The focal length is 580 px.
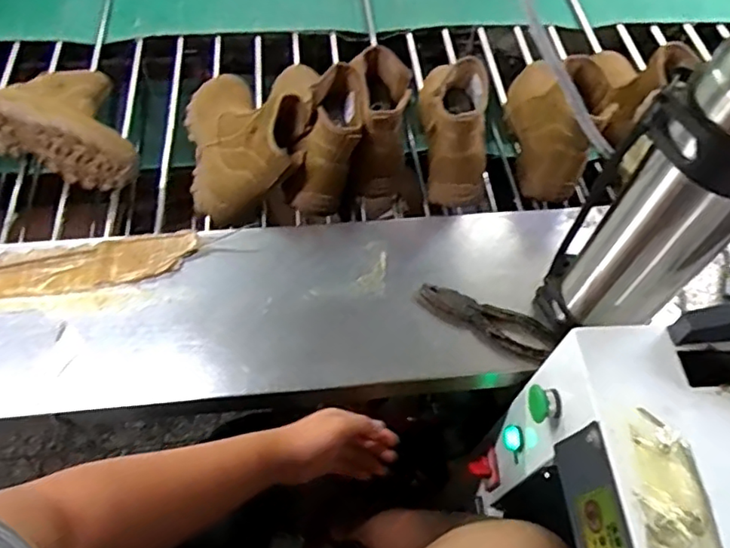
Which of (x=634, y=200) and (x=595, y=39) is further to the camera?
(x=595, y=39)

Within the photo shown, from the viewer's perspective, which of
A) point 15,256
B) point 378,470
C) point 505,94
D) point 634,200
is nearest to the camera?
point 634,200

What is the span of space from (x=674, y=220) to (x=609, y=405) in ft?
0.603

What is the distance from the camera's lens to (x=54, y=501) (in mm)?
432

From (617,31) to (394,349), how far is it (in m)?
0.911

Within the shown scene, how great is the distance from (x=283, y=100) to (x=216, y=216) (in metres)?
0.191

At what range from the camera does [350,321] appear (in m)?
0.742

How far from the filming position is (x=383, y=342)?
0.737 m

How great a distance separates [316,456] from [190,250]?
331 millimetres

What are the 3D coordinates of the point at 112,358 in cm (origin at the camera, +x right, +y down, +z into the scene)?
(-30.0, 10.0, 68.3)

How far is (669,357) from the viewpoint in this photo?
56.3 centimetres

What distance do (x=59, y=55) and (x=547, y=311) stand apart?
0.997 m

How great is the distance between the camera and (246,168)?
79.6 centimetres

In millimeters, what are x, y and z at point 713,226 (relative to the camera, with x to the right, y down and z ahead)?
(315, -43, 527)

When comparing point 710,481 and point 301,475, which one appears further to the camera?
point 301,475

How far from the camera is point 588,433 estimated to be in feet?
1.748

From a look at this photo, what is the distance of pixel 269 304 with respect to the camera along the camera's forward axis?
2.436ft

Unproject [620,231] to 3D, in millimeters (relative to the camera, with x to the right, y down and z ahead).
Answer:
(262, -44, 599)

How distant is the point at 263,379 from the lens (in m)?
0.688

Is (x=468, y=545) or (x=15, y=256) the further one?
(x=15, y=256)

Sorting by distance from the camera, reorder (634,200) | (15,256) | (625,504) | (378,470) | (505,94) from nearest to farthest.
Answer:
(625,504) → (634,200) → (378,470) → (15,256) → (505,94)

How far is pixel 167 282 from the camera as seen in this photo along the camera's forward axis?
2.447 ft

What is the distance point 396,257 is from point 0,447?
0.524 meters
